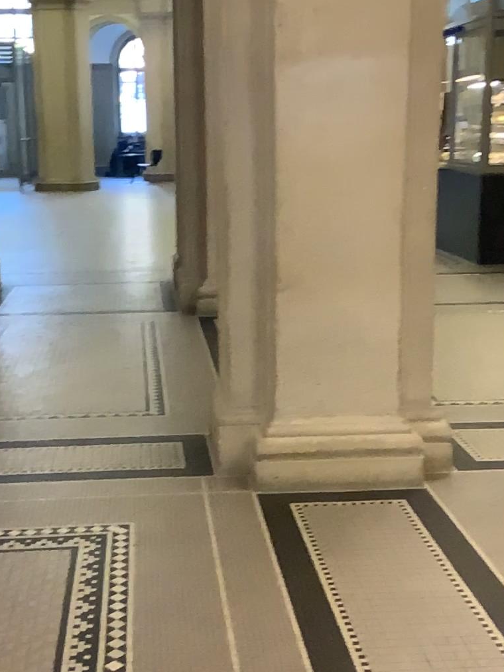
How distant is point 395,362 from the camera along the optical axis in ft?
14.7

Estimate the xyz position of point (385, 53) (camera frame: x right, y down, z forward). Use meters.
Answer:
(0.52, -1.11, 4.15)

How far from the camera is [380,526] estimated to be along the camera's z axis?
3.99 m

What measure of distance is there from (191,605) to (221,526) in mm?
665

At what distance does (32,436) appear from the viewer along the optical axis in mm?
4856

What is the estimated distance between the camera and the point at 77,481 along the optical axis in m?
4.43

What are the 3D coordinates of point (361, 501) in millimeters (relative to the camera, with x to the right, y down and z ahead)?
(433, 659, 4237)

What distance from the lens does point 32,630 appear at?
3.15 metres

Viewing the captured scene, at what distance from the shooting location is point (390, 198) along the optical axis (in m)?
4.27

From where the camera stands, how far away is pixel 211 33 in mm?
4412

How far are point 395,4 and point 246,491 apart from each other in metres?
2.03

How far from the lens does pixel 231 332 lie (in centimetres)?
468

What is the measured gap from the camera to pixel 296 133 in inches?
165

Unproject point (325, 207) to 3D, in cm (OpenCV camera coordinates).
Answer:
(30, -52, 427)
